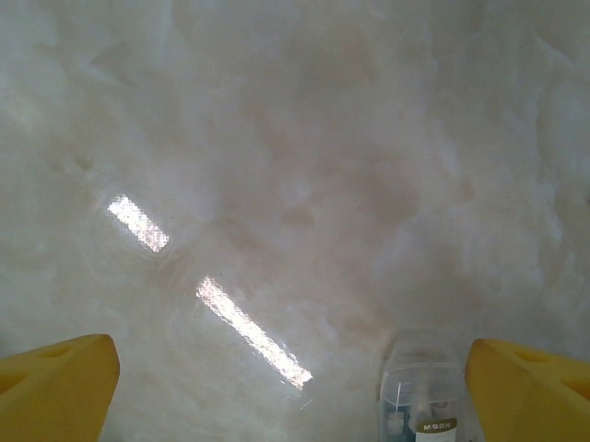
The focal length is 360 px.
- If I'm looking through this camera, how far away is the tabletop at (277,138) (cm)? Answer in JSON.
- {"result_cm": 15.6}
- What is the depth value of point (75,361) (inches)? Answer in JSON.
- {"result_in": 3.1}
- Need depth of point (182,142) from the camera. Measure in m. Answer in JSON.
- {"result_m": 0.154}
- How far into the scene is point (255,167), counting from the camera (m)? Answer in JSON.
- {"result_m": 0.159}
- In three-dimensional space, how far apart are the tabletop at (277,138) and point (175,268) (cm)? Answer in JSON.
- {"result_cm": 7.7}
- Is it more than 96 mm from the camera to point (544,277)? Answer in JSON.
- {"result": true}
